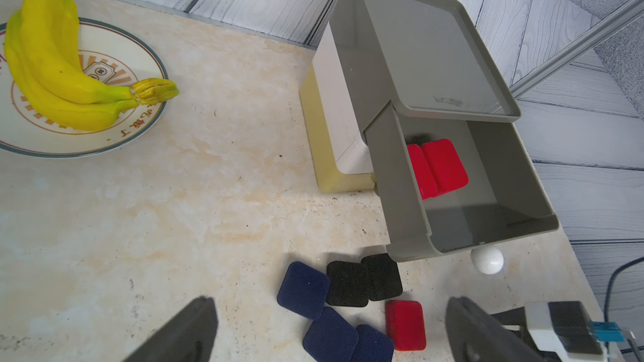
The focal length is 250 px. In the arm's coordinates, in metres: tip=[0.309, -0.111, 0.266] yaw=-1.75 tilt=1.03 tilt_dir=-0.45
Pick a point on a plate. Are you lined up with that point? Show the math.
Plate: at (29, 132)
Going straight down, the gripper lands at: (238, 307)
Error right in the picture ≈ -0.251 m
Error up in the picture ≈ 0.161 m
Picture right, in the arm's axes = (cos(yaw), sin(yaw)) = (cos(-1.75), sin(-1.75)) = (-0.178, -0.984)
Picture up, in the arm's axes = (-sin(yaw), cos(yaw)) = (0.984, -0.178)
Move = error right × picture right + error up × picture up = -0.251 × (-0.178, -0.984) + 0.161 × (0.984, -0.178) = (0.203, 0.218) m
Goal = tip + move = (0.309, -0.111) + (0.203, 0.218) = (0.512, 0.107) m
Distance to move = √(0.203² + 0.218²) = 0.298 m
Lined up (within 0.02 m)? 0.298 ≥ 0.02, so no
